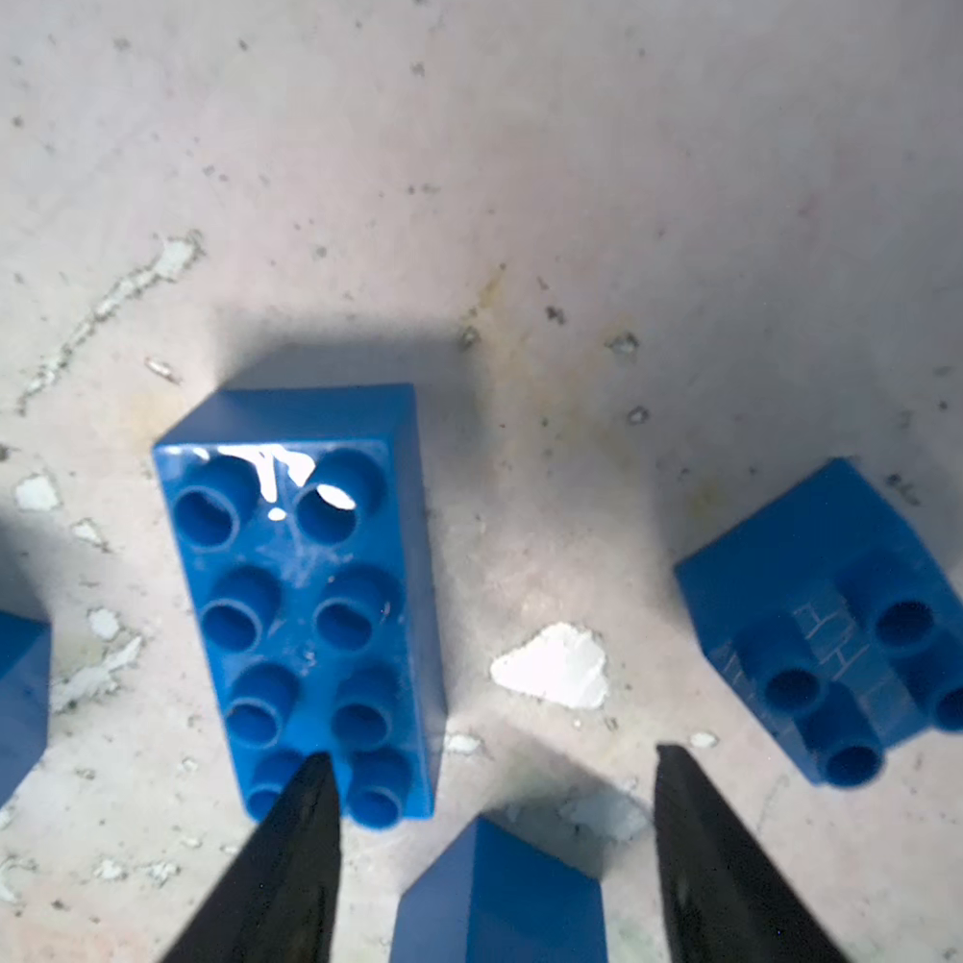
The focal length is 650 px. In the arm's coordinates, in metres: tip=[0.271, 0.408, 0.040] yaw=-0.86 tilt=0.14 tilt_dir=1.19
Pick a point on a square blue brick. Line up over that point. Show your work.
Square blue brick: pixel (498, 899)
Spot straight below the gripper: (491, 660)
Error right in the image ≈ 0.003 m
Error up in the image ≈ -0.039 m
Image right, in the arm's axes = (cos(yaw), sin(yaw)) = (cos(-0.86), sin(-0.86)) = (0.652, -0.758)
Image up, in the arm's axes = (-sin(yaw), cos(yaw)) = (0.758, 0.652)
Move = error right · image right + error up · image up = 0.003 · (0.652, -0.758) + (-0.039) · (0.758, 0.652) = (-0.028, -0.028) m
New position = tip + move = (0.271, 0.408) + (-0.028, -0.028) = (0.243, 0.380) m
Distance to move = √((-0.028)² + (-0.028)²) = 0.040 m
Already lined up (within 0.02 m)? 0.040 ≥ 0.02, so no
